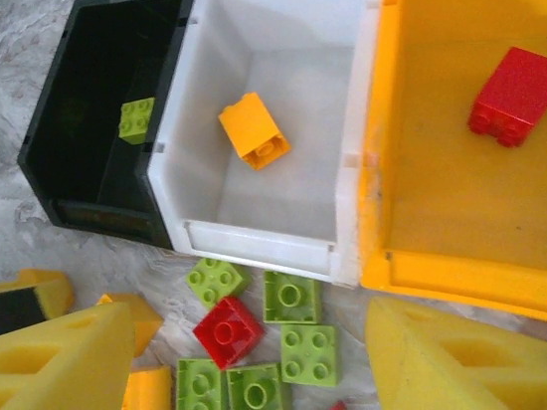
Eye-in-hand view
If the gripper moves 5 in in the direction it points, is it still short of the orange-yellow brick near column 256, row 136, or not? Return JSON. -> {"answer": true}
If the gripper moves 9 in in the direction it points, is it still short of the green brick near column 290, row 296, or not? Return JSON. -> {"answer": false}
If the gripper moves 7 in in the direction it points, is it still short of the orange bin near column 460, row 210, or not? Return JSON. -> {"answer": false}
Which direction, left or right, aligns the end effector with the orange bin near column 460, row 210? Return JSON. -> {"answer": "right"}
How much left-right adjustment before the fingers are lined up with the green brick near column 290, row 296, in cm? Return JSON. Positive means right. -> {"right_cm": 3}
